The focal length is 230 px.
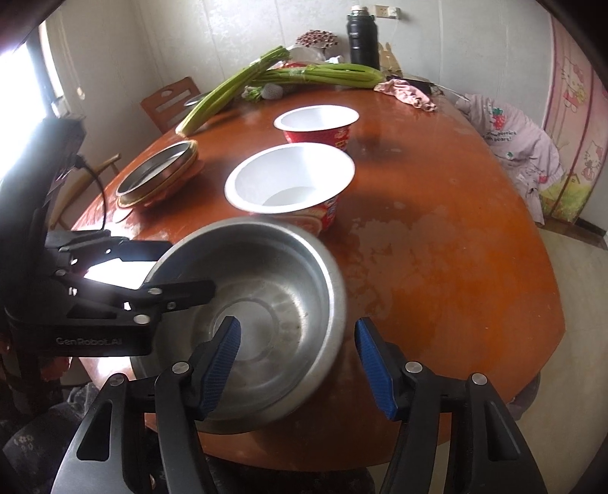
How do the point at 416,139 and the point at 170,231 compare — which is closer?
the point at 170,231

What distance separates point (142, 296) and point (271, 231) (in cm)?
9.5

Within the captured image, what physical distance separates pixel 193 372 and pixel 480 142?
51.5 centimetres

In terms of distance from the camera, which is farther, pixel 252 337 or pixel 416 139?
pixel 416 139

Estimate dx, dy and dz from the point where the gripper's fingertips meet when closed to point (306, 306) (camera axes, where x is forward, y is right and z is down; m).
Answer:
(0.027, 0.004, -0.005)

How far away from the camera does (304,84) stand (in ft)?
1.870

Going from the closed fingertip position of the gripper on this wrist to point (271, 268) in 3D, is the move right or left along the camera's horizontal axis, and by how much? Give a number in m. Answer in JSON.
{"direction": "left", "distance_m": 0.022}

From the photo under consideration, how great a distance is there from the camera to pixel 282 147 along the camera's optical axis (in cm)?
22.1

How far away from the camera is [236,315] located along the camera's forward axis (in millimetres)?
167

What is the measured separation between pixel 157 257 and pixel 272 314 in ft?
0.371

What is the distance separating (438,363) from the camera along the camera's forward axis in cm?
12.7

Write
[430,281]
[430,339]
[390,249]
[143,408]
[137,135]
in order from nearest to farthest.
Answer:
[143,408] → [430,339] → [430,281] → [390,249] → [137,135]

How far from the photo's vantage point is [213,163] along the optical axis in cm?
33.7

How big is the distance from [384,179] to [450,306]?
0.163 meters

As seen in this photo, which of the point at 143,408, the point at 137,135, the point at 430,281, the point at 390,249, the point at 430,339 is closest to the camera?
the point at 143,408

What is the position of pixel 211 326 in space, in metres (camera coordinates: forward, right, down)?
(0.165, -0.067, 0.050)

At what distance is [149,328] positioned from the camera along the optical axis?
0.278 feet

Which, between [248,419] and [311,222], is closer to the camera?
[248,419]

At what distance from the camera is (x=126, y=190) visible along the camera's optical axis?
0.288 metres

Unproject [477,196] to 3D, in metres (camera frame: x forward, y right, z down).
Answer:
(0.215, 0.215, -0.077)

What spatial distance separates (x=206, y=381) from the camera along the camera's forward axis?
0.239 ft

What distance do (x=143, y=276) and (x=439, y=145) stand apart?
1.482 feet

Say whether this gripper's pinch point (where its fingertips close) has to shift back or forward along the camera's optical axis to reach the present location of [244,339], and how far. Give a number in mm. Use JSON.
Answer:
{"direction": "forward", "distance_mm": 28}

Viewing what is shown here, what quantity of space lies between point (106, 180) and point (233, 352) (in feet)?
4.172

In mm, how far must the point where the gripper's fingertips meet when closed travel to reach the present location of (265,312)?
45

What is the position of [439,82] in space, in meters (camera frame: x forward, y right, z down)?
(0.759, 0.703, -0.893)

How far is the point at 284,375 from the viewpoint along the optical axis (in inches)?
5.35
